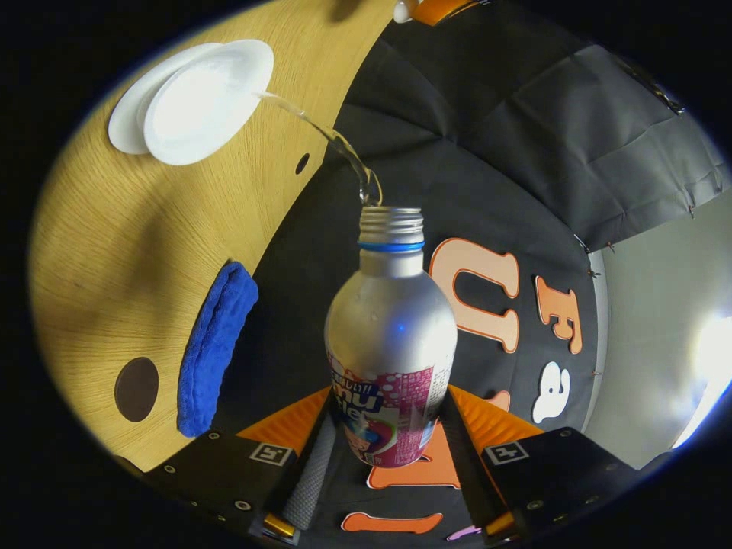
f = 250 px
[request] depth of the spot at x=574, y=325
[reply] 70.0cm.
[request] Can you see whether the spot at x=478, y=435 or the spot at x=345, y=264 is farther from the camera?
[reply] The spot at x=345, y=264.
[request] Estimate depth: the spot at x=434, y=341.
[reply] 8.8cm.
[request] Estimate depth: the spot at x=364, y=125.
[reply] 56.1cm.
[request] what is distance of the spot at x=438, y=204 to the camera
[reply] 60.8cm.
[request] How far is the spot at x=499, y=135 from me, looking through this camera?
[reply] 57.8cm.
